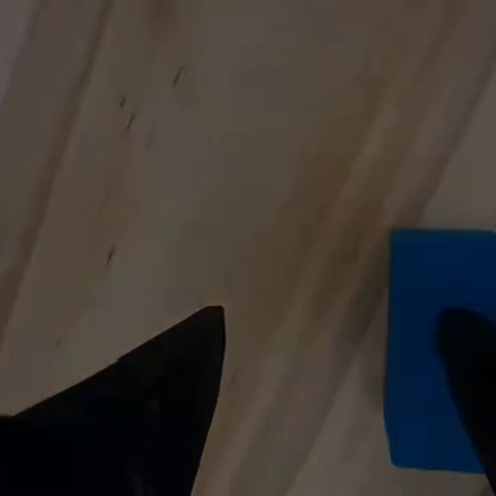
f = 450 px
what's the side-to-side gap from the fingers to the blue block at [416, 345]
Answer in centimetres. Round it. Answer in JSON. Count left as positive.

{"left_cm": -2}

